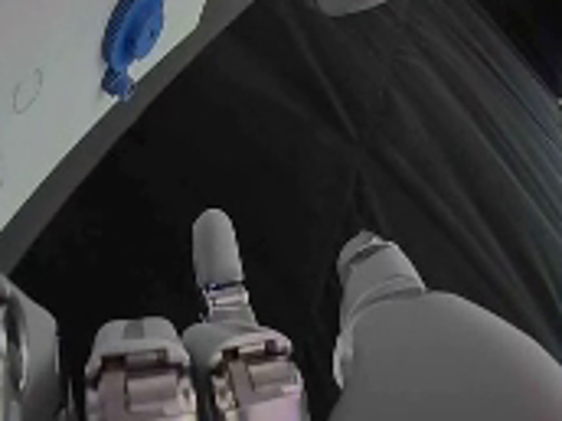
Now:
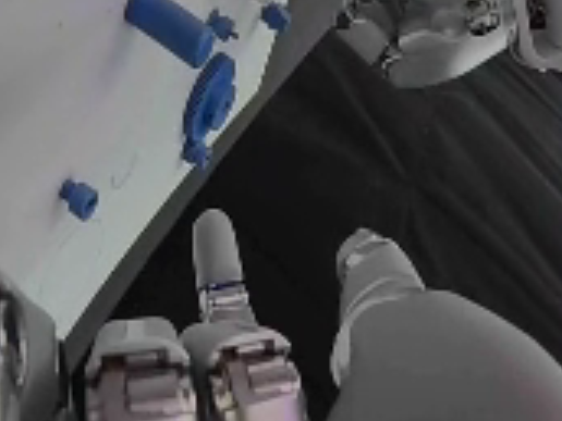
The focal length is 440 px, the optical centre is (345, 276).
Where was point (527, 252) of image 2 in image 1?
[474, 225]
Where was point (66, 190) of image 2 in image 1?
out of view
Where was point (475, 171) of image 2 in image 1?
[426, 138]
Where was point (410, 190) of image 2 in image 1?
[357, 151]
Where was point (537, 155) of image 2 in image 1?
[490, 129]
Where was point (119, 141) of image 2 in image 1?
[15, 55]
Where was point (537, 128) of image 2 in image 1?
[492, 104]
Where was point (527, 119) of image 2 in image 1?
[483, 93]
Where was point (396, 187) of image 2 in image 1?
[343, 147]
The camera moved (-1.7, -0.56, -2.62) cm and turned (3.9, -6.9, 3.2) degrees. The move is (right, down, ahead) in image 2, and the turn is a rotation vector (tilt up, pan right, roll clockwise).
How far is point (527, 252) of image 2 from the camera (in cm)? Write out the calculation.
In image 1: (474, 225)
Lens distortion: too large to triangulate
Depth by eye ~ 121.0 cm
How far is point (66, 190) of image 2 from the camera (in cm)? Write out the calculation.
In image 1: out of view, so can't triangulate
Depth by eye ~ 16.9 cm
